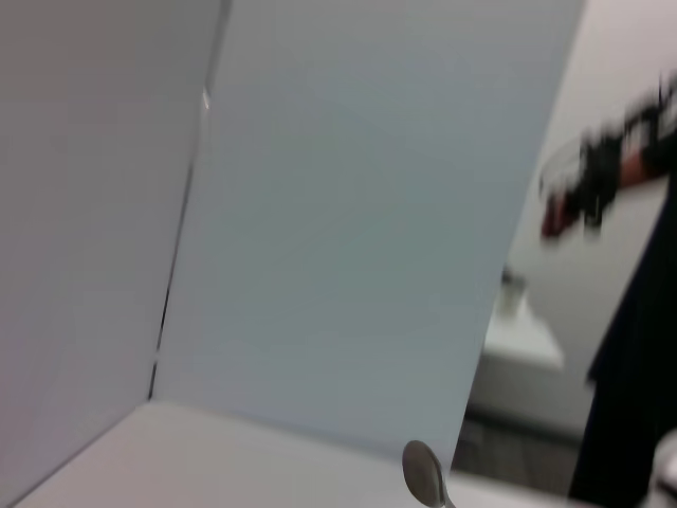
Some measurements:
Input: Depth estimate for the spot at (x=543, y=421), please.
Output: 249.8cm
Input: For the spot at (x=388, y=245) and the spot at (x=83, y=467), how much farther from the camera is the first?
Output: 10.6cm
Input: Is the spot at (x=622, y=80) in front of the spot at (x=359, y=139), as seen from the camera?
Output: No
Input: Quick one: depth of the spot at (x=535, y=487)?
Output: 212.4cm
Input: Range to the spot at (x=307, y=134)?
Output: 75.5cm
Input: Find the real distance, not the image one, between the spot at (x=83, y=467) and the spot at (x=388, y=245).
Output: 40.7cm
